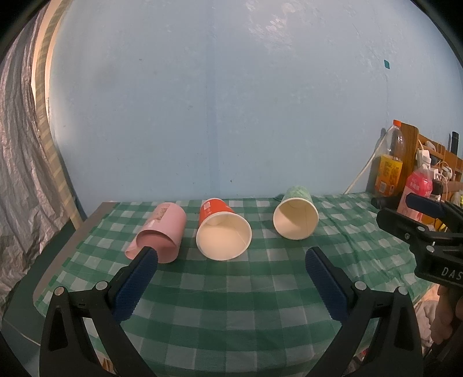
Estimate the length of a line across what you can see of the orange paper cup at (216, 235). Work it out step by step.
True size ≈ 8.2 cm
Edges: (202, 253), (235, 213)
Apparent size = √((235 − 202)² + (253 − 213)²) = 52 px
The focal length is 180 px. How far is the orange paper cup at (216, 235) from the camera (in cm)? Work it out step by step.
Distance from the camera = focal length × true size / apparent size = 180 × 8.2 / 52 = 28.4 cm
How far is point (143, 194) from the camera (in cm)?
46.2
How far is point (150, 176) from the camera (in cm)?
44.1
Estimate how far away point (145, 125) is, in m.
0.38
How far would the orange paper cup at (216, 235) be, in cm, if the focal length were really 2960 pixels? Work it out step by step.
Distance from the camera = focal length × true size / apparent size = 2960 × 8.2 / 52 = 466.8 cm
